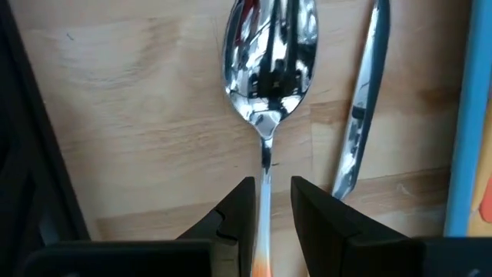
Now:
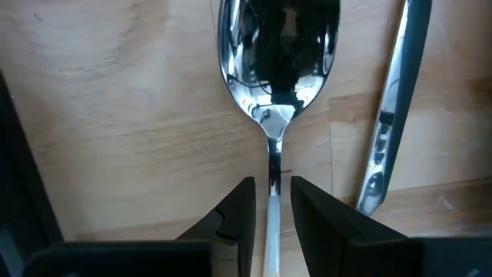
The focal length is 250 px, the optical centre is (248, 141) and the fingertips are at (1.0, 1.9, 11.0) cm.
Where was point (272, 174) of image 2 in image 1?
[264, 167]
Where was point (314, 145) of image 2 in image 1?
[298, 142]
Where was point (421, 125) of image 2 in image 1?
[382, 126]
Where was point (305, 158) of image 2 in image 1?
[290, 153]
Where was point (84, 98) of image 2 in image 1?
[108, 103]
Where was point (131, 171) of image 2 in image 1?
[145, 164]
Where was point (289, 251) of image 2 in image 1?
[278, 231]
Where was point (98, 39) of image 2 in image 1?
[121, 55]
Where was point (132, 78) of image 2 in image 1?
[148, 87]
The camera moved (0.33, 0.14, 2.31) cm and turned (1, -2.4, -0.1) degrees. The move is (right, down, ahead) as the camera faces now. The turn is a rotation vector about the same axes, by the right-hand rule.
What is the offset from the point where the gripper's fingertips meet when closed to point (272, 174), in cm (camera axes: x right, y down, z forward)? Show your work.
In image 1: (264, 167)
Lens distortion: small
Without the rotation = (264, 167) rotated by (-1, 2.4, 0.1) degrees = (275, 172)
Shift in x = 275 − 272 = 3 px, too small to triangulate
Depth by eye ≈ 11.0 cm
Right of the camera = (x − centre x) × depth ÷ focal length = (272 − 248) × 11.0 ÷ 250 = 1.1 cm
Down from the camera = (y − centre y) × depth ÷ focal length = (174 − 141) × 11.0 ÷ 250 = 1.5 cm
From the fingertips = (right, down, depth) − fingertips = (1.1, 1.5, 11.0) − (1.0, 1.9, 11.0) = (0.1, -0.4, 0.0) cm
Between the fingers? yes
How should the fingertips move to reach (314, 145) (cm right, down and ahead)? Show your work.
In image 1: (298, 142)
Lens distortion: small
Without the rotation = (298, 142) rotated by (-1, 2.4, 0.1) degrees = (309, 146)
Shift in x = 309 − 314 = -5 px, too small to triangulate
Depth by eye ≈ 10.9 cm
Right of the camera = (x − centre x) × depth ÷ focal length = (314 − 248) × 10.9 ÷ 250 = 2.9 cm
Down from the camera = (y − centre y) × depth ÷ focal length = (145 − 141) × 10.9 ÷ 250 = 0.2 cm
From the fingertips = (right, down, depth) − fingertips = (2.9, 0.2, 10.9) − (1.0, 1.9, 11.0) = (1.9, -1.7, -0.1) cm
Between the fingers? maybe
